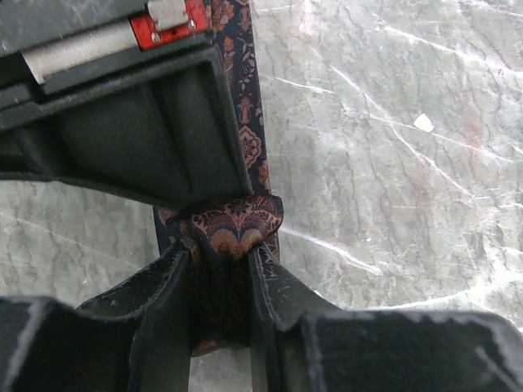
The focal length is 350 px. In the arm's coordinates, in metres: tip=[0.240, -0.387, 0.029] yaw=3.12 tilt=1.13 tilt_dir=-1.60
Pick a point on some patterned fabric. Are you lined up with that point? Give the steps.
Patterned fabric: pixel (225, 226)
Going straight down, the gripper lands at: (224, 239)
Gap right in the image: about 0.001 m
Gap up in the image: about 0.002 m
Image right, in the arm's axes = (cos(yaw), sin(yaw)) = (cos(3.12), sin(3.12)) = (-1.000, 0.022)
Image up, in the arm's axes = (-sin(yaw), cos(yaw)) = (-0.022, -1.000)
Move = gap right * image right + gap up * image up = 0.001 * (-1.000, 0.022) + 0.002 * (-0.022, -1.000) = (-0.001, -0.002) m
New position = tip + move = (0.240, -0.387) + (-0.001, -0.002) = (0.239, -0.389) m
Length of the move = sqrt((-0.001)^2 + (-0.002)^2) = 0.002 m
Lined up (within 0.02 m)? 0.002 < 0.02, so yes
